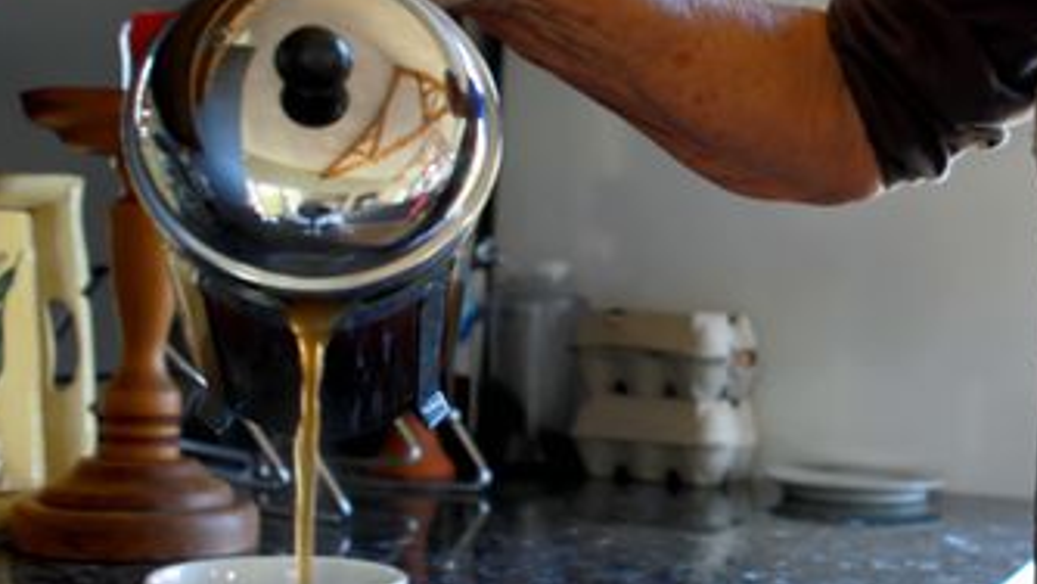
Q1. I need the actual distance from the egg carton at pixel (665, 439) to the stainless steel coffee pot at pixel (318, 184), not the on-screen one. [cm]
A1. 85.2 centimeters

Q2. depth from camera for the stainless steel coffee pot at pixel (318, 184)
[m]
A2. 0.892 meters

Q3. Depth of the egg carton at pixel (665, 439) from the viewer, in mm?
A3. 1731 millimeters

